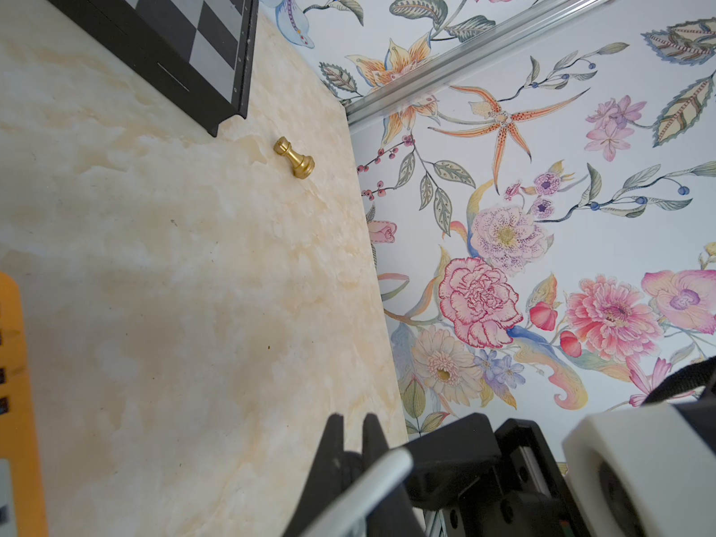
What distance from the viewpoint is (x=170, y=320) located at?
193 mm

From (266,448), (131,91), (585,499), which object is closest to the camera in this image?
(585,499)

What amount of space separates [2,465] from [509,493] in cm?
18.7

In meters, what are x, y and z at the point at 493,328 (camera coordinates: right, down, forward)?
(0.240, 0.100, 0.542)

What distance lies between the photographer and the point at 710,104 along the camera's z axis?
0.438 metres

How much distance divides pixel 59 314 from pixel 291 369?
0.178 m

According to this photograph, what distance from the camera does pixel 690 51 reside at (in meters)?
0.450

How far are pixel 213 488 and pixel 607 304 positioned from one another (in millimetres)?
563

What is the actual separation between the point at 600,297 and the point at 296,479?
503mm

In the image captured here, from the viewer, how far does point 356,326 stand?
16.90 inches

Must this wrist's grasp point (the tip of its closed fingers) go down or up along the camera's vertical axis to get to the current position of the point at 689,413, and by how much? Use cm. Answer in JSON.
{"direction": "up", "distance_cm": 1.9}

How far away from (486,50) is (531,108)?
0.439ft

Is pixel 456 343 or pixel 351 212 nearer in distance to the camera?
pixel 351 212

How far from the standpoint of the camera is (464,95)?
586 mm

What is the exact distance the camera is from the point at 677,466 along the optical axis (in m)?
0.064

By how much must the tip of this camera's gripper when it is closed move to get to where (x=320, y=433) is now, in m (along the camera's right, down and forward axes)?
(-0.037, 0.106, 0.208)

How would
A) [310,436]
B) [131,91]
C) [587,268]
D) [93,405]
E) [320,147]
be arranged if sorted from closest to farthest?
[93,405]
[131,91]
[310,436]
[320,147]
[587,268]

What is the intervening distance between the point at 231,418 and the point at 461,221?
0.495m

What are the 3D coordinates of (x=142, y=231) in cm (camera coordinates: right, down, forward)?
(-13.7, -2.2, 18.9)

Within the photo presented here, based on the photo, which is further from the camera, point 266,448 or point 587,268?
point 587,268

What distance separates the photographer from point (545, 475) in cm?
13.4

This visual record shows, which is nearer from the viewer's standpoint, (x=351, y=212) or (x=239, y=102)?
(x=239, y=102)

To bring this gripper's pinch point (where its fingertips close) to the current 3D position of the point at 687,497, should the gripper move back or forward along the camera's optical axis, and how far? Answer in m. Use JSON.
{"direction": "back", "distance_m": 0.036}

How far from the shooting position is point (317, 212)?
0.404 meters

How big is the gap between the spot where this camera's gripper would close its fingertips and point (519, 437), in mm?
96

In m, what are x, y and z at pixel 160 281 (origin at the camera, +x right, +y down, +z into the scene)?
(-0.127, 0.008, 0.193)

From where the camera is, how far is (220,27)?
0.243 meters
